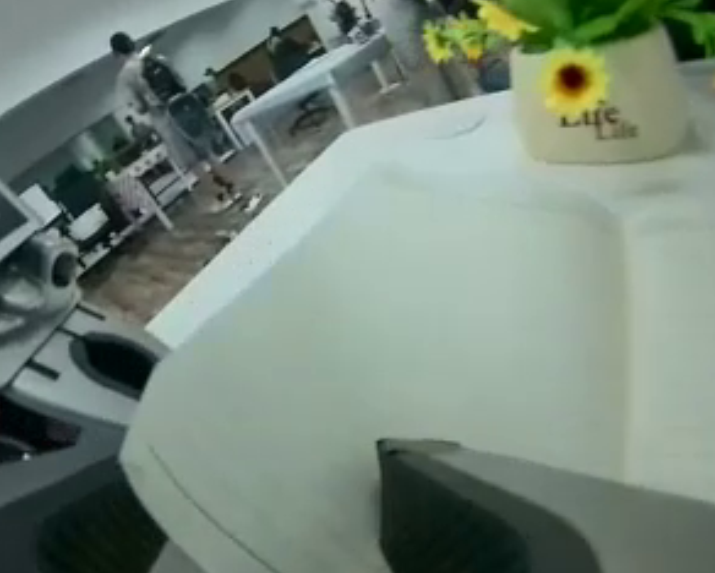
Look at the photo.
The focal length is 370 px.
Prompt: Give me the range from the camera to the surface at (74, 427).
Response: 0.098m.

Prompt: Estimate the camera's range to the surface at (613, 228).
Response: 0.179m.

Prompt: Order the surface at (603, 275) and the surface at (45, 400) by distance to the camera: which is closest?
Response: The surface at (45, 400).

